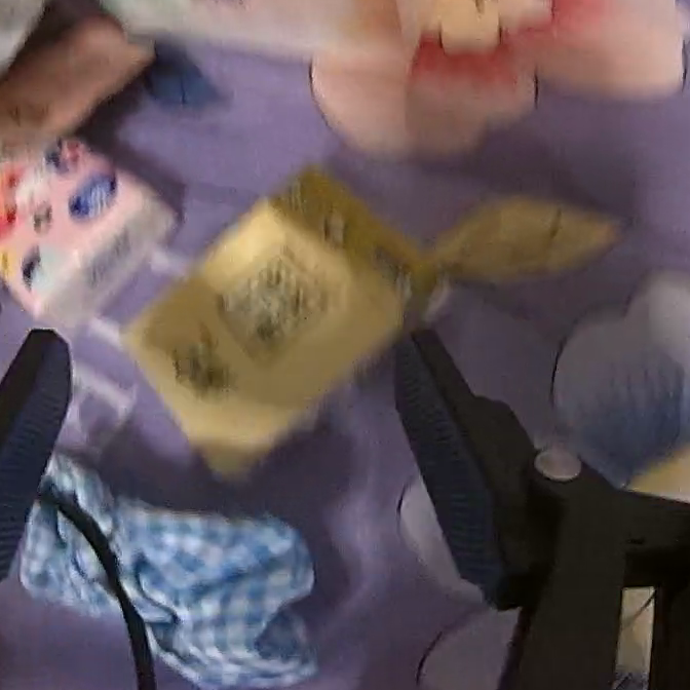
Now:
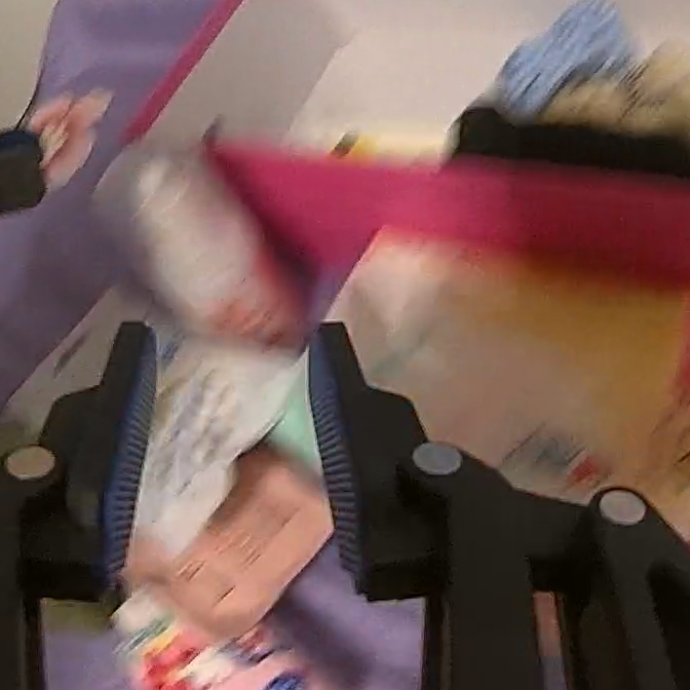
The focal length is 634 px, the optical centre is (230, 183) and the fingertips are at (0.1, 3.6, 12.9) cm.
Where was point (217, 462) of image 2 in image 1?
[33, 3]
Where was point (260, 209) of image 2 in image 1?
out of view
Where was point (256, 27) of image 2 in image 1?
out of view
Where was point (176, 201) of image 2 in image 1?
out of view
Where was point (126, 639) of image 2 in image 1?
out of view
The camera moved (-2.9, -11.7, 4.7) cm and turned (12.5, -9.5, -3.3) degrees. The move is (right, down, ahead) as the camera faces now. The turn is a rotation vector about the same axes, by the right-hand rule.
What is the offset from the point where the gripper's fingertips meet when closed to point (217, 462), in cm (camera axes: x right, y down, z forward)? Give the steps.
In image 1: (33, 3)
Lens distortion: too large to triangulate
Depth by eye ≈ 19.7 cm
Right of the camera ≈ -0.4 cm
Down from the camera ≈ 9.4 cm
Offset = (right, down, depth) − fingertips = (-0.4, 9.4, 19.7) − (0.1, 3.6, 12.9) = (-0.5, 5.8, 6.8) cm
If I closed now, would that point be between the fingertips? no
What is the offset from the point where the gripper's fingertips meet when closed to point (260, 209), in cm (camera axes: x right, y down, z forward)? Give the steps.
In image 1: out of view, so can't triangulate
Depth by eye ≈ 28.9 cm
Right of the camera = (x − centre x) × depth / focal length = (260 − 230) × 28.9 / 634 = 1.4 cm
Down from the camera = (y − centre y) × depth / focal length = (209 − 183) × 28.9 / 634 = 1.2 cm
Offset = (right, down, depth) − fingertips = (1.4, 1.2, 28.9) − (0.1, 3.6, 12.9) = (1.3, -2.4, 16.0) cm
If I closed now, would that point be between the fingertips? no
